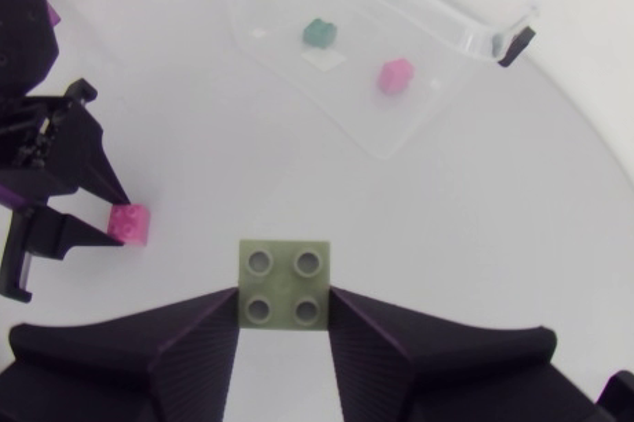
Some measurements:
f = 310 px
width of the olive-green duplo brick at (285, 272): 30 millimeters
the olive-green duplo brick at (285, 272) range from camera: 100 millimeters
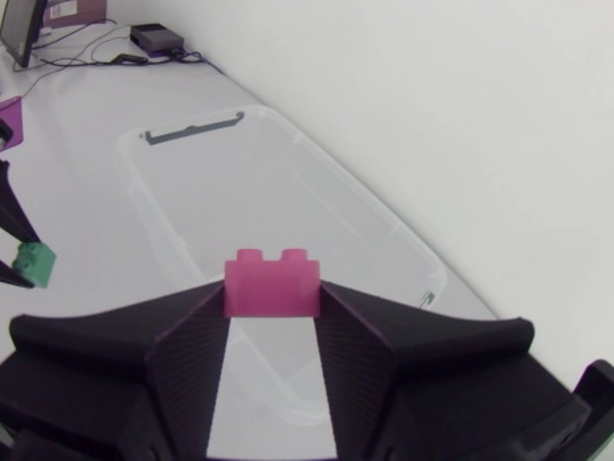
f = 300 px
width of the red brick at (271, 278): 20 millimeters
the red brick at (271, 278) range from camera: 99 millimeters
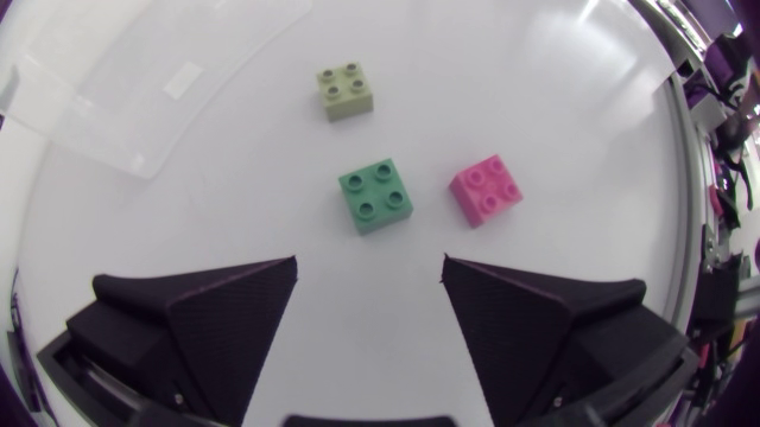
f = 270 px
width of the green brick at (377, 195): 31 millimeters
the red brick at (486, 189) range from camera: 140 millimeters
